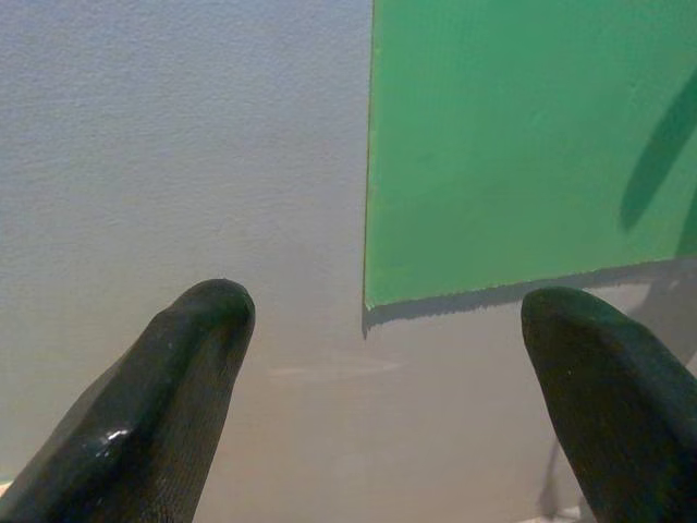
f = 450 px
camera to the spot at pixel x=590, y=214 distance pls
28.4 centimetres
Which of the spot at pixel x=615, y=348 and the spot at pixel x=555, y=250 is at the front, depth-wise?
the spot at pixel x=615, y=348
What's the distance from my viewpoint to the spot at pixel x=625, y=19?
20.9 centimetres
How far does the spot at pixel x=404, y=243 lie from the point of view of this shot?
26.7 centimetres
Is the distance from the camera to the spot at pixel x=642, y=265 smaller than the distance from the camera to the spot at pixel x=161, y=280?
no
